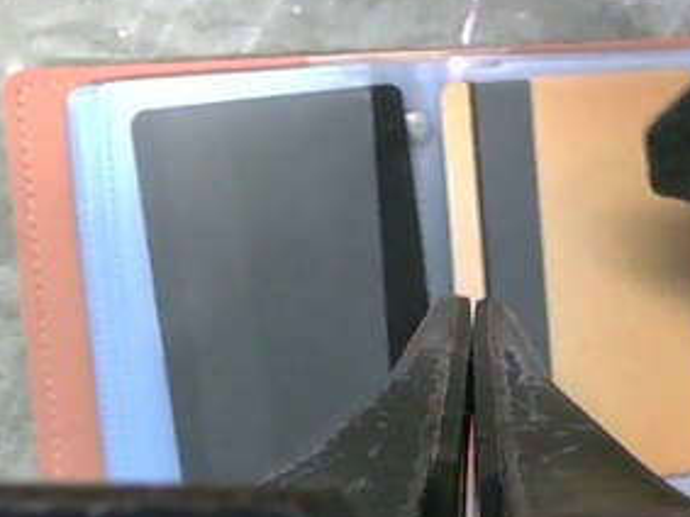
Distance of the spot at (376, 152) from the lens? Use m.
Roughly 0.198 m.
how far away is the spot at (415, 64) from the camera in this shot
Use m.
Somewhere near 0.201 m.
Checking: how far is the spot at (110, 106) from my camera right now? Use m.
That's 0.197 m.
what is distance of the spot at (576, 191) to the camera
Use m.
Maybe 0.194 m.
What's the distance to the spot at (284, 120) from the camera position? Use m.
Its depth is about 0.197 m.
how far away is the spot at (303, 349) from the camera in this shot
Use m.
Approximately 0.201 m.
